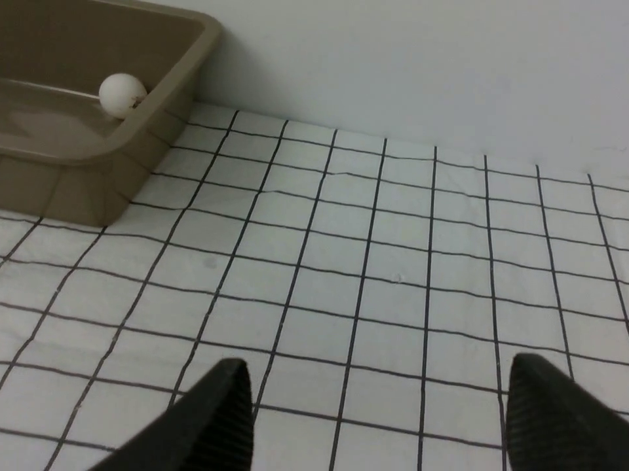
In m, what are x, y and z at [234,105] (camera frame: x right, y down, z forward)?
(-0.078, -0.128, 0.598)

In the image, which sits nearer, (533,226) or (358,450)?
(358,450)

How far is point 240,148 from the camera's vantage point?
54.8 cm

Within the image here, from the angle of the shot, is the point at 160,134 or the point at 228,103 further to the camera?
the point at 228,103

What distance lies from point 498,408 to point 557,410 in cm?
28.9

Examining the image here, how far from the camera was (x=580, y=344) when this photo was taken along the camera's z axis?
0.397 m

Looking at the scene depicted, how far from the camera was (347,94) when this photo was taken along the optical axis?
560 millimetres

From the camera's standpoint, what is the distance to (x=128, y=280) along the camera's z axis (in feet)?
1.379

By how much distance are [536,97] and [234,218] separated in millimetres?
284

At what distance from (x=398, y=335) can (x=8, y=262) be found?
27.2 centimetres

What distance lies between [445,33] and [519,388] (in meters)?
0.446

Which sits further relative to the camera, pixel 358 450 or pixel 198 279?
pixel 198 279

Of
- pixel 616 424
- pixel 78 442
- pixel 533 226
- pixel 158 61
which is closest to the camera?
pixel 616 424

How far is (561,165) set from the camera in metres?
0.555

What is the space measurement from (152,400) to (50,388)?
2.32 inches

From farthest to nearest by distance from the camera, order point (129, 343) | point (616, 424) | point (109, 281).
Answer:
point (109, 281) > point (129, 343) > point (616, 424)

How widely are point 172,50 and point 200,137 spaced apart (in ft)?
0.265

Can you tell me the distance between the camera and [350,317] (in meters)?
0.405

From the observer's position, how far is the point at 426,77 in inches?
20.84

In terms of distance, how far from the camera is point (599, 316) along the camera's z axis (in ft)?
1.369

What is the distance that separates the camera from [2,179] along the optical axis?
0.433 metres

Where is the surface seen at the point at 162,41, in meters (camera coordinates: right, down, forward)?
(-0.136, -0.174, 0.552)

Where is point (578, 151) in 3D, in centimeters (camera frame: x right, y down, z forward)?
(24.7, -7.9, 54.1)
